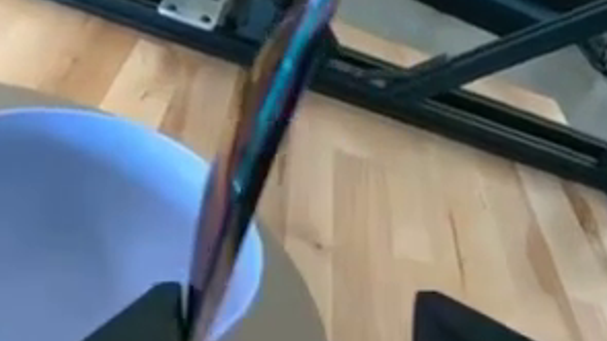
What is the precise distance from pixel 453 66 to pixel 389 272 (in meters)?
0.23

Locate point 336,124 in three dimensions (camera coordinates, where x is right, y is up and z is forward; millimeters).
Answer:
(25, 38, 558)

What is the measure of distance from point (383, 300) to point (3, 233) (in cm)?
22.2

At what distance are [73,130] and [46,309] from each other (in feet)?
0.28

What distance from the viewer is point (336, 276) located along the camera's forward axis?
0.41 meters

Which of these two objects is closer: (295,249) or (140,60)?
(295,249)

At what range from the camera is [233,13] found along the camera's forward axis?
57.7 cm

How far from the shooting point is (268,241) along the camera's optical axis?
409mm

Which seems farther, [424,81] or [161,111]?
[424,81]

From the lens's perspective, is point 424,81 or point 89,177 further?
point 424,81

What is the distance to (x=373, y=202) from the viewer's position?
488mm

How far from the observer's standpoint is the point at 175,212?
12.69 inches

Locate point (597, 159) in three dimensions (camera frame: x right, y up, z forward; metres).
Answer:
(0.277, 0.010, 0.656)

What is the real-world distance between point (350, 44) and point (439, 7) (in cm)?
22.2

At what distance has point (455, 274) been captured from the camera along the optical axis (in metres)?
0.45

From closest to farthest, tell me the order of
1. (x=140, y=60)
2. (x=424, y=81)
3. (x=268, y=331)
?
(x=268, y=331) < (x=140, y=60) < (x=424, y=81)

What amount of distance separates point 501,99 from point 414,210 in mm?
264

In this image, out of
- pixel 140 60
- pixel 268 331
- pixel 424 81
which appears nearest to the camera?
pixel 268 331

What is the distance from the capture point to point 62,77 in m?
0.47

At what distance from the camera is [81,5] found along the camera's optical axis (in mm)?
556

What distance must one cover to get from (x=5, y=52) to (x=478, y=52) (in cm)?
38.2

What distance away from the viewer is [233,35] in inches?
22.60

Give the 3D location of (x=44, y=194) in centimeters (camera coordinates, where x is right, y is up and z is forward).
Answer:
(-12.7, -1.2, 31.6)
